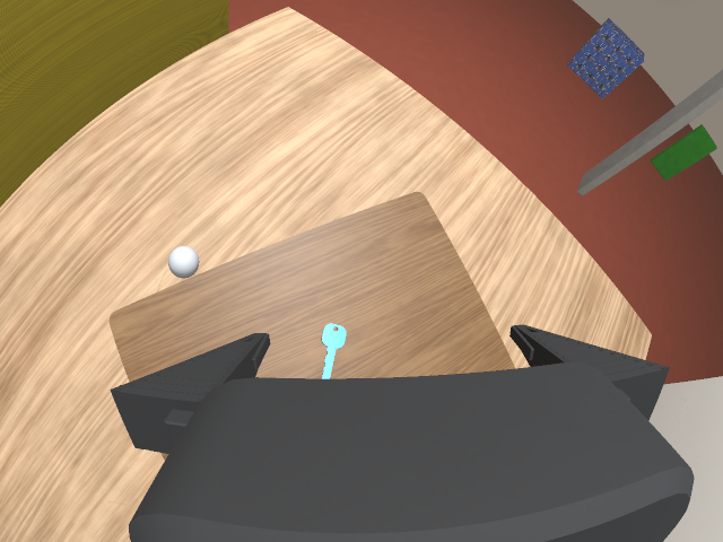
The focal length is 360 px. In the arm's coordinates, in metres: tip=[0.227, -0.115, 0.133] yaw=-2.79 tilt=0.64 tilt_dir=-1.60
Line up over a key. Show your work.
Key: at (332, 344)
Where the gripper would land if lowered vertically: (327, 359)
Offset right in the picture ≈ 0.004 m
Offset up in the picture ≈ 0.012 m
Picture right, in the arm's axes = (cos(yaw), sin(yaw)) = (cos(-2.79), sin(-2.79)) = (-0.939, -0.344)
Picture up, in the arm's axes = (-sin(yaw), cos(yaw)) = (0.344, -0.939)
Move = offset right × picture right + offset up × picture up = 0.004 × (-0.939, -0.344) + 0.012 × (0.344, -0.939) = (0.000, -0.013) m
Goal = tip + move = (0.227, -0.115) + (0.000, -0.013) = (0.227, -0.128) m
Length of the move = √(0.000² + (-0.013)²) = 0.013 m
Lined up already (within 0.02 m)? 0.013 < 0.02, so yes
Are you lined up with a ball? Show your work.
Ball: at (183, 262)
Where the gripper would land if lowered vertically: (327, 359)
Offset right in the picture ≈ -0.117 m
Offset up in the picture ≈ 0.068 m
Picture right, in the arm's axes = (cos(yaw), sin(yaw)) = (cos(-2.79), sin(-2.79)) = (-0.939, -0.344)
Picture up, in the arm's axes = (-sin(yaw), cos(yaw)) = (0.344, -0.939)
Move = offset right × picture right + offset up × picture up = -0.117 × (-0.939, -0.344) + 0.068 × (0.344, -0.939) = (0.133, -0.024) m
Goal = tip + move = (0.227, -0.115) + (0.133, -0.024) = (0.360, -0.139) m
Length of the move = √(0.133² + (-0.024)²) = 0.135 m
Lined up (within 0.02 m)? 0.135 ≥ 0.02, so no
